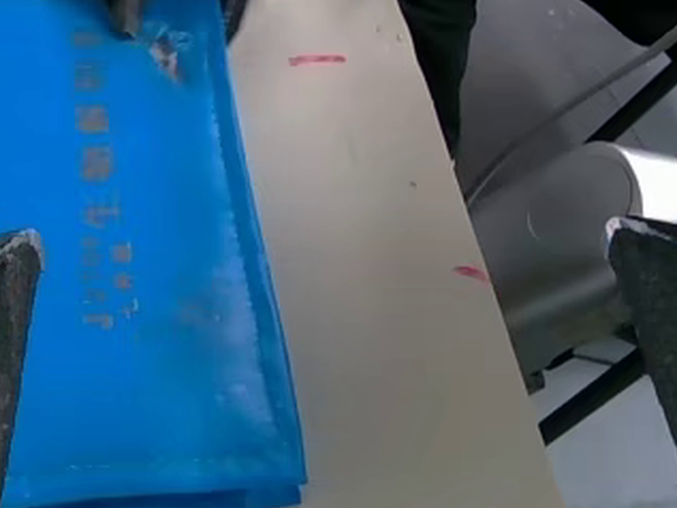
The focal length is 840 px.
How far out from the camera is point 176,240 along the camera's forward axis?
0.691 ft

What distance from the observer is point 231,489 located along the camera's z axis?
17.8 centimetres

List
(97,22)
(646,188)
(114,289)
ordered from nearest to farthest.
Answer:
1. (114,289)
2. (97,22)
3. (646,188)

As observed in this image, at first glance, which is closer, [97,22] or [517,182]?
[97,22]

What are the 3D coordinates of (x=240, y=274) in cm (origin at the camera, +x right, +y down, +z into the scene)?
(-2.4, 0.5, 20.8)

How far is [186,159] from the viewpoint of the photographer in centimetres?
22.6

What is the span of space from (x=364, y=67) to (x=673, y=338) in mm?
211

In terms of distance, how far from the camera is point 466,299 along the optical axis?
0.238m

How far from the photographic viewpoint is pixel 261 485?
180mm

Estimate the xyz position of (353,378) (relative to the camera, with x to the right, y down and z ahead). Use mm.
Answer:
(3, 31, 216)

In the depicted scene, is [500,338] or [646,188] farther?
[646,188]

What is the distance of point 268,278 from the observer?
209mm

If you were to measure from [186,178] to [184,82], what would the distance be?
3.6 cm

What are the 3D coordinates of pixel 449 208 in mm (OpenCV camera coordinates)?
(33, -14, 257)

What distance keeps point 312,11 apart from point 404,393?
152 mm

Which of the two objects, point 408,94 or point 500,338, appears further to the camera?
point 408,94

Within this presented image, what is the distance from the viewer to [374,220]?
248mm

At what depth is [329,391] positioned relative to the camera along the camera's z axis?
0.697ft

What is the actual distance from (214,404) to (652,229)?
11.3 centimetres

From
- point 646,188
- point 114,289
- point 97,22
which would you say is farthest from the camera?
point 646,188

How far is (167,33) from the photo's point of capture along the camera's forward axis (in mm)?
252

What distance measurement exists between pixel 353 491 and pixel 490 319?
0.209 ft

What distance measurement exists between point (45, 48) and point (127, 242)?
0.251 ft
